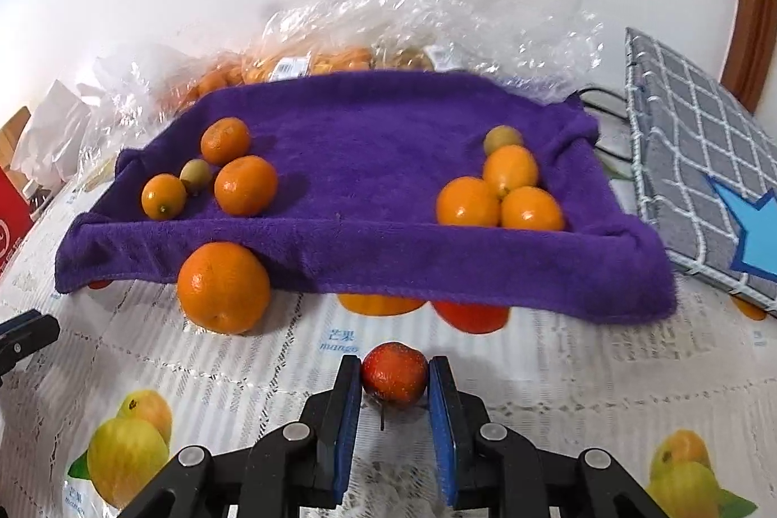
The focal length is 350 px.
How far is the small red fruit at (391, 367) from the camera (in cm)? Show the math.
Real size ≈ 2.3 cm
Edges: (379, 345), (411, 405)
Size in the image = sqrt((411 - 379)^2 + (405 - 345)^2) = 68 px
Depth = focal length * real size / size in the image = 350 * 2.3 / 68 = 11.8 cm
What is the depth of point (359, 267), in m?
0.146
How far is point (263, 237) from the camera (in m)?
0.143
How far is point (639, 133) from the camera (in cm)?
21.0
